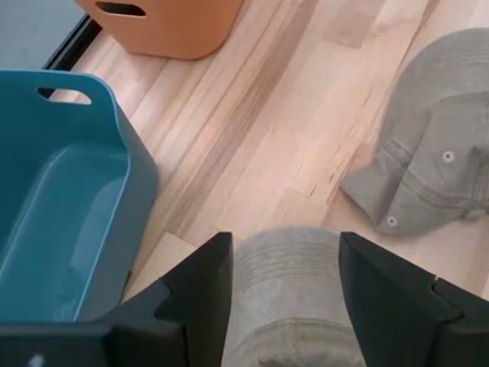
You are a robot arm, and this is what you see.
Q: Would you need to add to the tan hat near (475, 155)'s x-coordinate to reach the centre's x? Format: JSON
A: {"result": "no"}
Q: A person stands in front of the camera, facing it. Which of their hands, left or right, is farther from the tan hat? Format: JSON
A: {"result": "right"}
